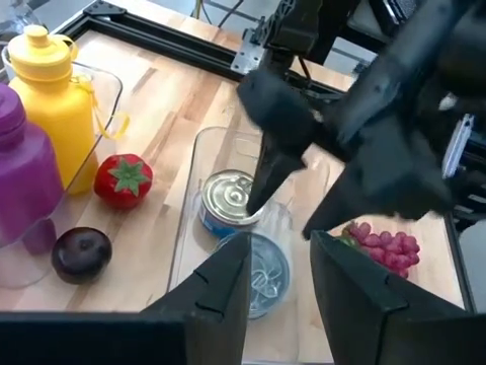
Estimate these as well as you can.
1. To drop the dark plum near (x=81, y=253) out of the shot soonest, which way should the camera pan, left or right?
Right.
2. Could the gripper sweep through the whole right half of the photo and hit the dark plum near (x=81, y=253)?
No.
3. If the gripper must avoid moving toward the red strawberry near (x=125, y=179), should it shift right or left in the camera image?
Right.
